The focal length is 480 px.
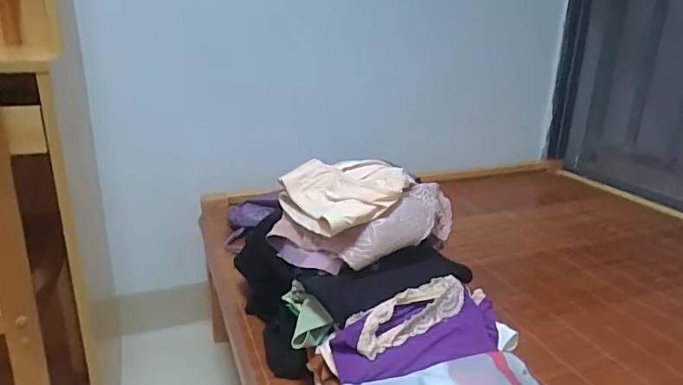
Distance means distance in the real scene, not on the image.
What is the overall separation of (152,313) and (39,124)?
35.52 inches

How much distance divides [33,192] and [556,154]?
6.579 feet

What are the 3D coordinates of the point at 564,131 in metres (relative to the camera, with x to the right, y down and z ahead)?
(0.994, -0.272, 2.153)

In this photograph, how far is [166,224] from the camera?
1.533m

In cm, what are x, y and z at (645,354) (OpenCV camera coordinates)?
(48.8, 26.0, 77.7)

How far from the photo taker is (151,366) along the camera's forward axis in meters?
1.554

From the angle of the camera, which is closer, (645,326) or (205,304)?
(645,326)

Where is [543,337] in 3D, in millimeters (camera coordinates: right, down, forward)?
(338, 244, 812)

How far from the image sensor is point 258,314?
0.830m

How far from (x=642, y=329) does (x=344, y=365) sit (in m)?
0.596

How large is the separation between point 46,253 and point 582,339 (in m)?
0.956

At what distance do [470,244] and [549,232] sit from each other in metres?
0.280

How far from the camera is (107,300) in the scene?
1501 mm

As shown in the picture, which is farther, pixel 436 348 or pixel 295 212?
pixel 295 212

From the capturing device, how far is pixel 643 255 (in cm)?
119.0

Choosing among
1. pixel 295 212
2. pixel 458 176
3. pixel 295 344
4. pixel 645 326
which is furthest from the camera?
pixel 458 176

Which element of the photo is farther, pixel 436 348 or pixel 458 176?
pixel 458 176

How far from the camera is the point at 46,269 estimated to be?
0.909 metres

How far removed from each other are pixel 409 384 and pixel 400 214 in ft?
0.726

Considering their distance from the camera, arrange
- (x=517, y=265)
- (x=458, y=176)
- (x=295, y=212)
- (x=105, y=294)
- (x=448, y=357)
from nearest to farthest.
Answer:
(x=448, y=357) < (x=295, y=212) < (x=517, y=265) < (x=105, y=294) < (x=458, y=176)

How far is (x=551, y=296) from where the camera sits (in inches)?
36.96

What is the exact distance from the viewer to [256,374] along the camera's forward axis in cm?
67.6

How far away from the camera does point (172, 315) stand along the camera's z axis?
1.528 m
